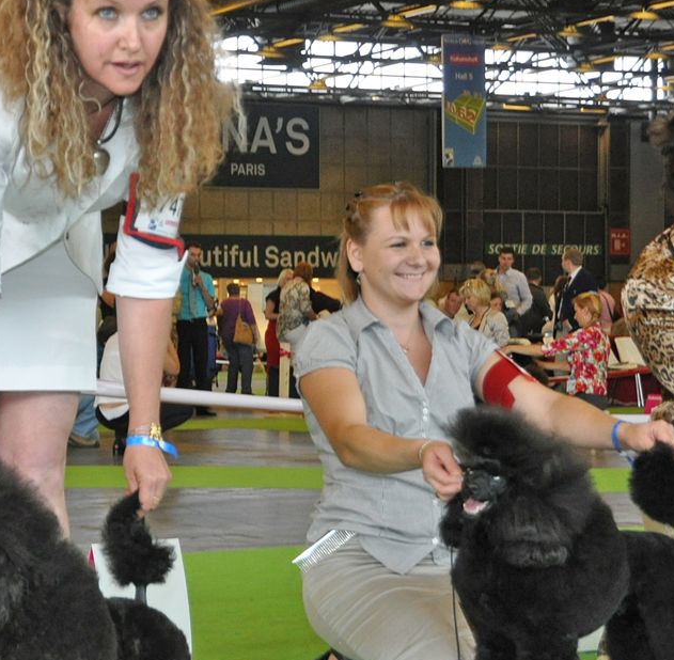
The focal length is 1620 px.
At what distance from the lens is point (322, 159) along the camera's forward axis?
1381 inches

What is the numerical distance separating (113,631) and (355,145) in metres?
33.4

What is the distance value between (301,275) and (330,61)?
18.3 metres

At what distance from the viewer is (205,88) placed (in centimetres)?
252

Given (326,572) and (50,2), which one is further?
(326,572)

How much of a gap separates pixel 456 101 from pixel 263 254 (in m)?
9.54

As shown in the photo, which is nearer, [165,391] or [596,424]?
[596,424]

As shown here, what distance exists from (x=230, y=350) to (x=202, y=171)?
1533cm

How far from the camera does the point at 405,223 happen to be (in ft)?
11.1

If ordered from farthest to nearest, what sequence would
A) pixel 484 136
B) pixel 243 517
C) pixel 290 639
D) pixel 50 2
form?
1. pixel 484 136
2. pixel 243 517
3. pixel 290 639
4. pixel 50 2

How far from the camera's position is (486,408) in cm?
272

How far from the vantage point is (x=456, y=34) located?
26.9 meters

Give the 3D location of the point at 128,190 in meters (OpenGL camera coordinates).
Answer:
(-0.34, 0.23, -2.62)

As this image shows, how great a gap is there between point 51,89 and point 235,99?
36cm

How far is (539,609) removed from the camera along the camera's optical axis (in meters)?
2.75

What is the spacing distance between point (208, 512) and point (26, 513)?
5245 mm

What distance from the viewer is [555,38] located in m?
29.2

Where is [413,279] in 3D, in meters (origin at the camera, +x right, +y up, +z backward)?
(0.16, 0.11, -3.43)

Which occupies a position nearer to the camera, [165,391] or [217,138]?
[217,138]

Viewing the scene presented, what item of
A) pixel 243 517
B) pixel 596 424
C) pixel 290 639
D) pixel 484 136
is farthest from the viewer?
pixel 484 136

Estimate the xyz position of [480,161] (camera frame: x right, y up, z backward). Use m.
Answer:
(2.14, 2.52, -24.45)

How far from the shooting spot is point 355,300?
361 centimetres

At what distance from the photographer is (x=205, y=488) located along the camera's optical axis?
28.0 ft
